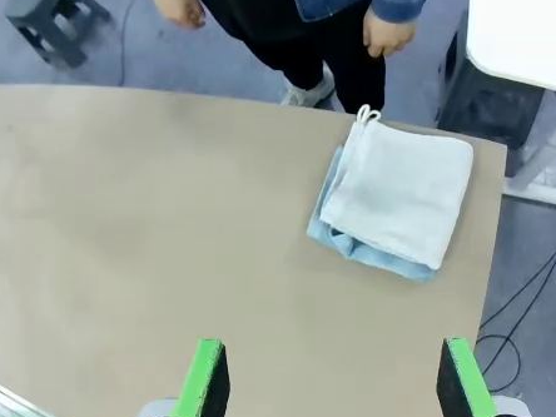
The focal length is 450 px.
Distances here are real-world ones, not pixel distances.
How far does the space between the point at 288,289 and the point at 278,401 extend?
0.525 feet

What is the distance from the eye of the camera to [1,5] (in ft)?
7.938

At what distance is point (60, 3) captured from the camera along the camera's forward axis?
1.994 meters

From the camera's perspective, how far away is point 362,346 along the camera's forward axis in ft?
1.940

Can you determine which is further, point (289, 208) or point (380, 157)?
point (289, 208)

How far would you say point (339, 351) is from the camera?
59.6cm

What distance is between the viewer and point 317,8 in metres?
0.730

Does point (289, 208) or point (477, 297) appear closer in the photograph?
point (477, 297)

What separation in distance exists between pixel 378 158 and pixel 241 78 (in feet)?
4.209

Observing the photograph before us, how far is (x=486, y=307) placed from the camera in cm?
137.0

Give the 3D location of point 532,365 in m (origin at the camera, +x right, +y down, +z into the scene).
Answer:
(0.847, 0.514, 1.282)

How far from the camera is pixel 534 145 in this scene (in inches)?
57.92

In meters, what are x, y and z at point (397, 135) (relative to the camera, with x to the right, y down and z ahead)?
(0.169, -0.106, 0.628)

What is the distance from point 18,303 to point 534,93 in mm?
1403

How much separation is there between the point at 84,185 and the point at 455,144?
61.6 cm

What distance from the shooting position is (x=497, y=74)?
65.8 centimetres

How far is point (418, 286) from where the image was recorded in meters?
0.595

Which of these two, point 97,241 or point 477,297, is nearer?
point 477,297

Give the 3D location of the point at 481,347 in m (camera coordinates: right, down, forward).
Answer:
(0.668, 0.453, 1.342)

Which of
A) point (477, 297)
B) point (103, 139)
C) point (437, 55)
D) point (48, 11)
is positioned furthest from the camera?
point (48, 11)

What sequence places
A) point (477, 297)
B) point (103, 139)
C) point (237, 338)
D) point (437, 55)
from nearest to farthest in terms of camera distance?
point (477, 297) → point (237, 338) → point (103, 139) → point (437, 55)

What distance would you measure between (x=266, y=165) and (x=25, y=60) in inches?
85.95

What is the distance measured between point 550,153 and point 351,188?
775 millimetres
